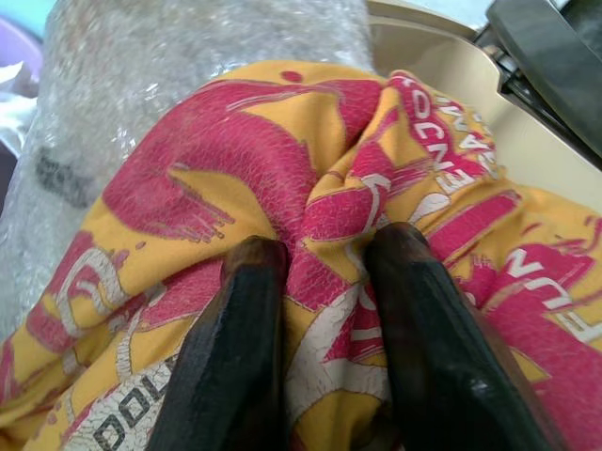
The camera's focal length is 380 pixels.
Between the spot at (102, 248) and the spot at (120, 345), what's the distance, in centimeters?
About 2.9 centimetres
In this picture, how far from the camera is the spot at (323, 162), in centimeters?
About 9.7 centimetres
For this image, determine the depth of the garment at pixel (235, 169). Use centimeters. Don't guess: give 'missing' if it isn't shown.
About 10.0 centimetres
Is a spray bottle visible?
No
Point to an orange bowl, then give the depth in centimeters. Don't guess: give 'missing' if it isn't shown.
missing
